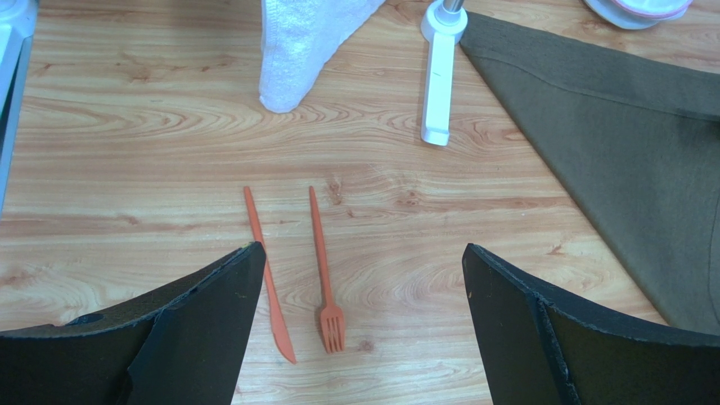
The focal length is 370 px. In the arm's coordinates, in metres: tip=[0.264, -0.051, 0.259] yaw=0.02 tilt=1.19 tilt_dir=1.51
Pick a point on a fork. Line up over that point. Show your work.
Fork: at (331, 314)
Going straight down, the gripper lands at: (321, 294)
Error right in the picture: about 0.010 m
Error up in the picture: about -0.020 m
Picture right, in the arm's axes = (cos(yaw), sin(yaw)) = (cos(0.02), sin(0.02)) = (1.000, 0.020)
Picture up, in the arm's axes = (-sin(yaw), cos(yaw)) = (-0.020, 1.000)
Move = error right * picture right + error up * picture up = 0.010 * (1.000, 0.020) + (-0.020) * (-0.020, 1.000) = (0.010, -0.020) m
Goal = tip + move = (0.264, -0.051) + (0.010, -0.020) = (0.274, -0.071) m
Distance to move = sqrt(0.010^2 + (-0.020)^2) = 0.022 m
Lined up already (within 0.02 m)? 0.022 >= 0.02, so no
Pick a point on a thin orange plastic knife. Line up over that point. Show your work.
Thin orange plastic knife: at (281, 335)
Going straight down, the gripper lands at: (321, 294)
Error right in the picture: about -0.039 m
Error up in the picture: about -0.041 m
Picture right, in the arm's axes = (cos(yaw), sin(yaw)) = (cos(0.02), sin(0.02)) = (1.000, 0.020)
Picture up, in the arm's axes = (-sin(yaw), cos(yaw)) = (-0.020, 1.000)
Move = error right * picture right + error up * picture up = -0.039 * (1.000, 0.020) + (-0.041) * (-0.020, 1.000) = (-0.038, -0.042) m
Goal = tip + move = (0.264, -0.051) + (-0.038, -0.042) = (0.226, -0.093) m
Distance to move = sqrt((-0.038)^2 + (-0.042)^2) = 0.057 m
Lined up already (within 0.02 m)? 0.057 >= 0.02, so no
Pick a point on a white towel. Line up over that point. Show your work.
White towel: at (308, 26)
Going straight down, the gripper lands at: (321, 294)
Error right in the picture: about -0.029 m
Error up in the picture: about 0.195 m
Picture right, in the arm's axes = (cos(yaw), sin(yaw)) = (cos(0.02), sin(0.02)) = (1.000, 0.020)
Picture up, in the arm's axes = (-sin(yaw), cos(yaw)) = (-0.020, 1.000)
Move = error right * picture right + error up * picture up = -0.029 * (1.000, 0.020) + 0.195 * (-0.020, 1.000) = (-0.033, 0.194) m
Goal = tip + move = (0.264, -0.051) + (-0.033, 0.194) = (0.231, 0.143) m
Distance to move = sqrt((-0.033)^2 + 0.194^2) = 0.197 m
Lined up already (within 0.02 m)? 0.197 >= 0.02, so no
